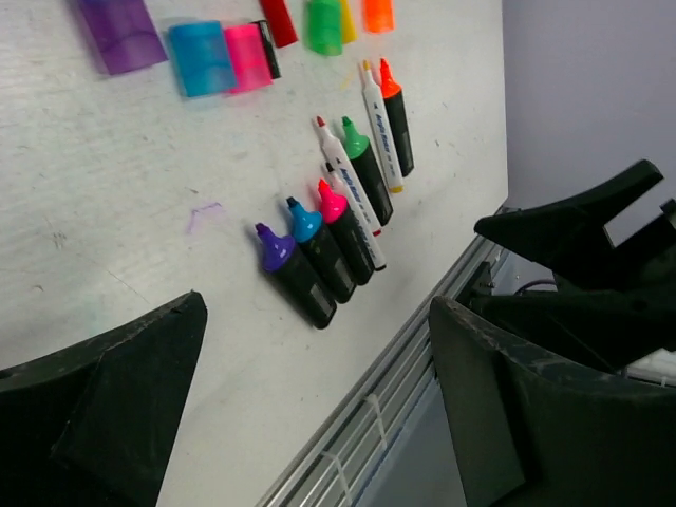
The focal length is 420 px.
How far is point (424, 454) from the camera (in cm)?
50.5
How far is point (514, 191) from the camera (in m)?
0.731
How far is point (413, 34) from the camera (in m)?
0.380
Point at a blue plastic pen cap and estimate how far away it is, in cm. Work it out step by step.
Pixel: (205, 73)
Edges: (176, 64), (227, 51)
Span in the image = √((227 − 176)² + (64 − 51)²) = 53 px
Real span ≈ 2.5 cm
Depth = focal length × real span / span in the image = 420 × 2.5 / 53 = 19.8 cm
